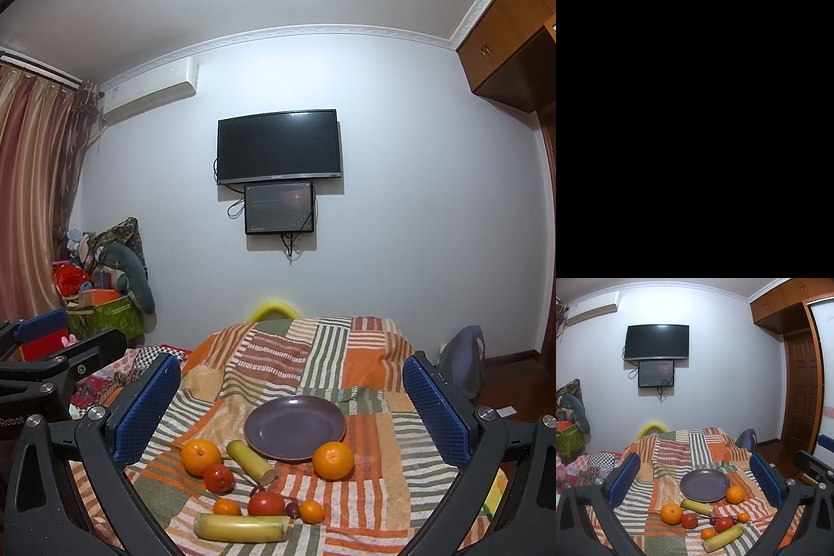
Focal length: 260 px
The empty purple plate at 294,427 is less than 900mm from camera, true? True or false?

True

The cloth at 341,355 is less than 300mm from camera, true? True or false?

False

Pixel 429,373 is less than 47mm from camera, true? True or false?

False

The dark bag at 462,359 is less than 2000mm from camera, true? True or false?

True

